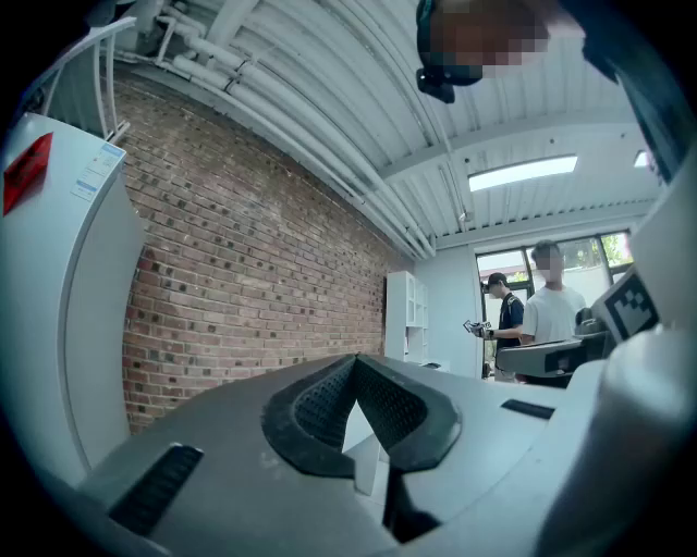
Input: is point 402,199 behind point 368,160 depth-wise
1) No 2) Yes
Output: 2)
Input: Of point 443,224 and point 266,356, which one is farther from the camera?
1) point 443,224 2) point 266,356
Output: 1)
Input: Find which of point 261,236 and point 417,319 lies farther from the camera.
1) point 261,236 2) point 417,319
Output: 2)
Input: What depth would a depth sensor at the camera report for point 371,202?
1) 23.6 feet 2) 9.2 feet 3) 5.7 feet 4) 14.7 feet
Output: 3)
